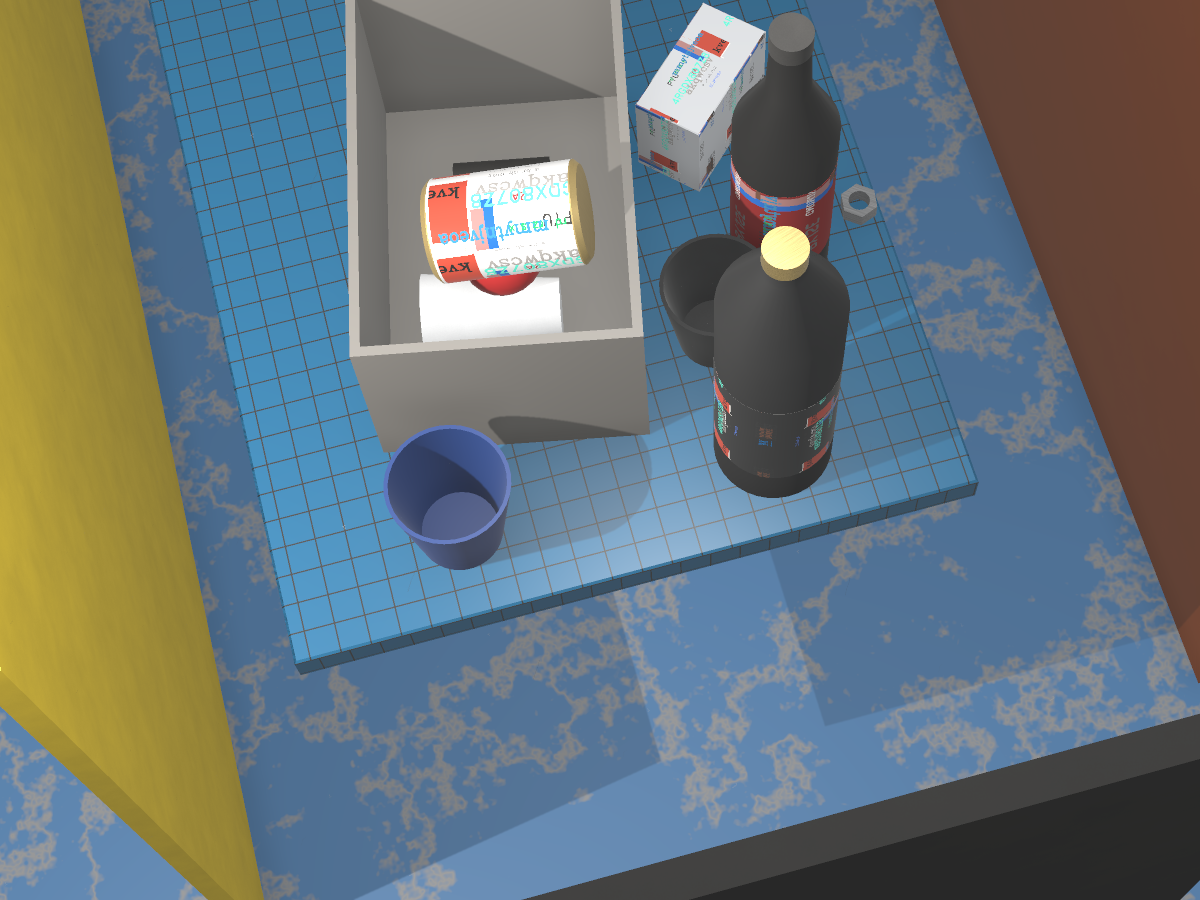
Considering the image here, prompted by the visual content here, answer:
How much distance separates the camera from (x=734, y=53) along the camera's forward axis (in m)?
1.676

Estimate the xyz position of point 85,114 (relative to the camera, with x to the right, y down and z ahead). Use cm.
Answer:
(-59.3, -38.7, 255.0)

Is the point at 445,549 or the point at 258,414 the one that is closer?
the point at 445,549

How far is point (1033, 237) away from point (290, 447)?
3.867 feet

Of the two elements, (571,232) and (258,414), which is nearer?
(571,232)

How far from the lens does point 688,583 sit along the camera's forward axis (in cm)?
244.2

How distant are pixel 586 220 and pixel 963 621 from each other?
3.362 feet

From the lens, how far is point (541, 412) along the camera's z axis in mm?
1606

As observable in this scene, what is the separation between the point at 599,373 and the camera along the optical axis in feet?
5.081

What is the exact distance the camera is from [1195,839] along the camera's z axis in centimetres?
121.2

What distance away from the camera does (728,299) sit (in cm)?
141.7

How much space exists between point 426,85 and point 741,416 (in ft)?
1.365

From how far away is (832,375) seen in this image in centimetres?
146.8

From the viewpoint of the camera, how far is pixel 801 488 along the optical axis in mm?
1625

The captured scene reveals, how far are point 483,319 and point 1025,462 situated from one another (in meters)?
1.023

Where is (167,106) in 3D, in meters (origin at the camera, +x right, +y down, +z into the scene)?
(-0.530, -0.421, 2.710)

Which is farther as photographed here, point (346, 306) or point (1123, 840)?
point (346, 306)
